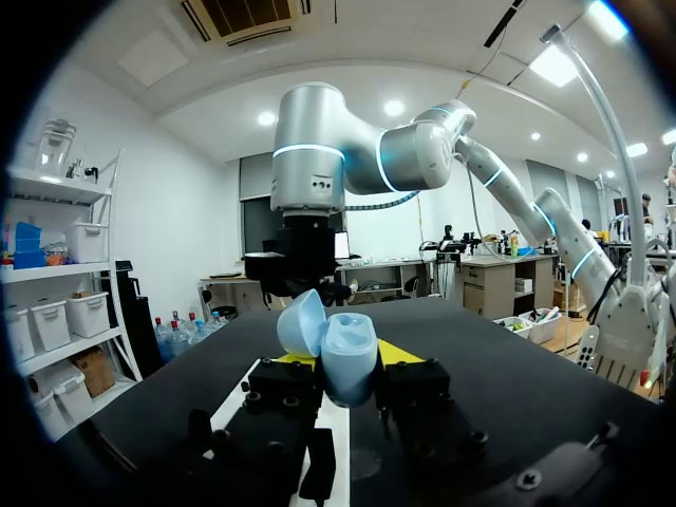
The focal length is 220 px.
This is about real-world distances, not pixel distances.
Prompt: What distance is there between the point at (181, 380) and the point at (206, 123)?
Response: 2.61 m

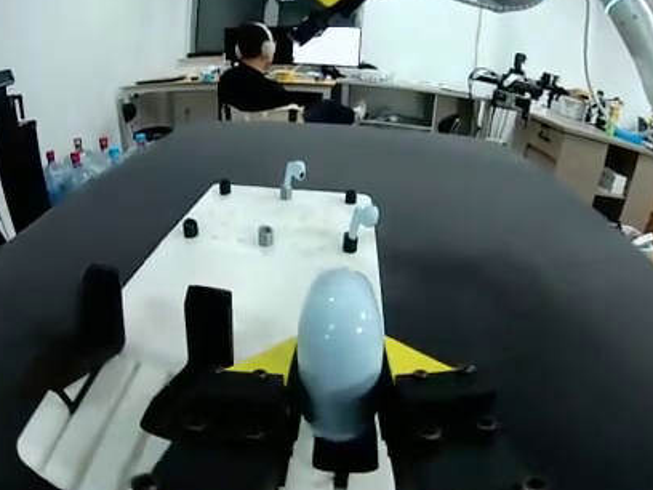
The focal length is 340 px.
Prompt: What distance is there between the point at (205, 80) and the point at (96, 20)?
Response: 1.03 m

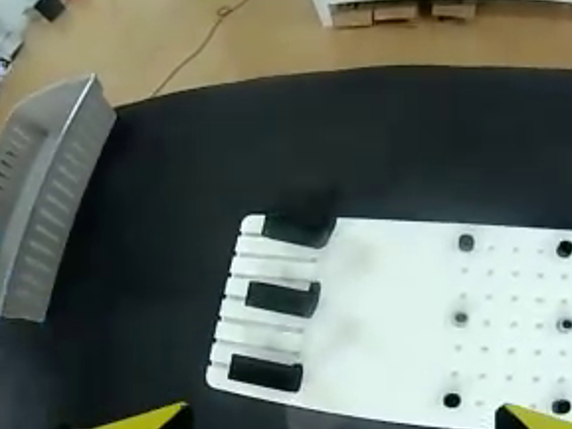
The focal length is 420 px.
Prompt: What distance is there between the point at (460, 325) and the point at (416, 167)?
Response: 0.15 m

